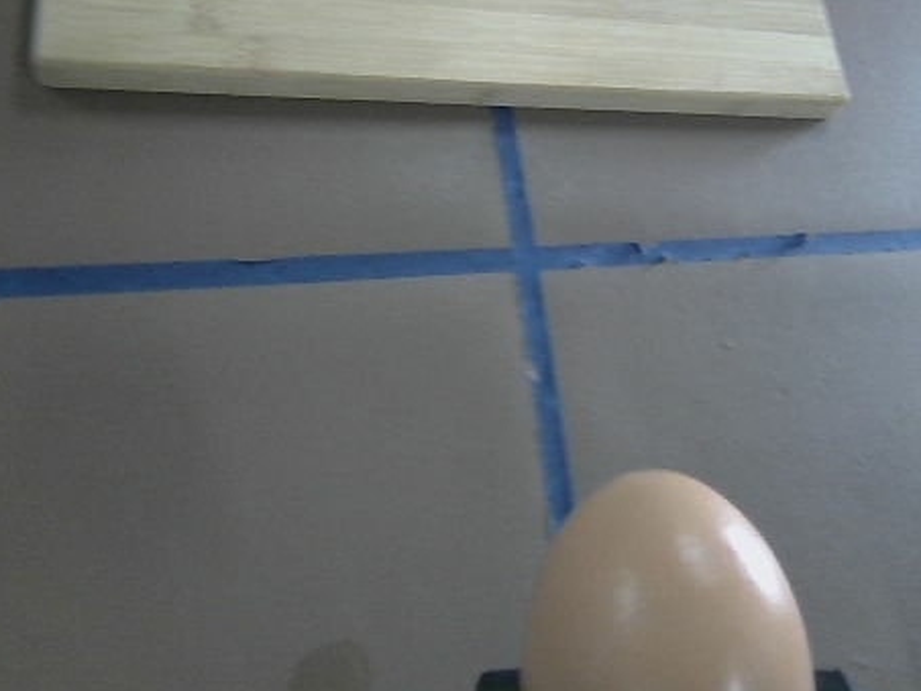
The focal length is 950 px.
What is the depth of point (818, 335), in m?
0.401
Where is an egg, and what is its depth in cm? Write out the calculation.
Pixel: (663, 596)
Edge pixels: (536, 583), (787, 583)
Apparent size = 787 − 536 = 251 px
Real size ≈ 4.3 cm
Depth = focal length × real size / apparent size = 950 × 4.3 / 251 = 16.3 cm
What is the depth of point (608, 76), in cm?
39.5
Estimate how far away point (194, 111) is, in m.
0.338
